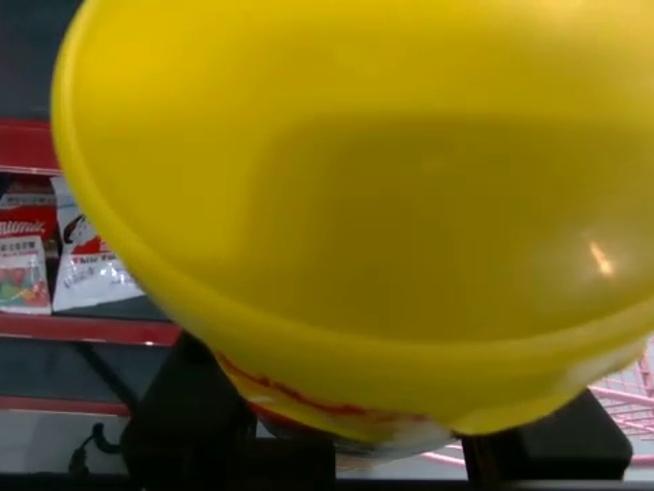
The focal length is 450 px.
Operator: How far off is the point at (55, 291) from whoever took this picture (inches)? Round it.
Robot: 26 inches
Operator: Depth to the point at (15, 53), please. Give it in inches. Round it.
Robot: 13 inches
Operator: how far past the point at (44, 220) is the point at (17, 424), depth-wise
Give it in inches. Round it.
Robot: 13 inches
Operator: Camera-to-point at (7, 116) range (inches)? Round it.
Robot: 12 inches
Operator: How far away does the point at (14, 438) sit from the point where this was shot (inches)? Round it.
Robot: 39 inches
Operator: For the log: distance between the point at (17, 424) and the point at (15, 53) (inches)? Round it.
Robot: 39 inches
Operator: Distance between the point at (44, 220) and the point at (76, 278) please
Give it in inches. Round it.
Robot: 4 inches
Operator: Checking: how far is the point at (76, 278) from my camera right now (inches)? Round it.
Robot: 26 inches
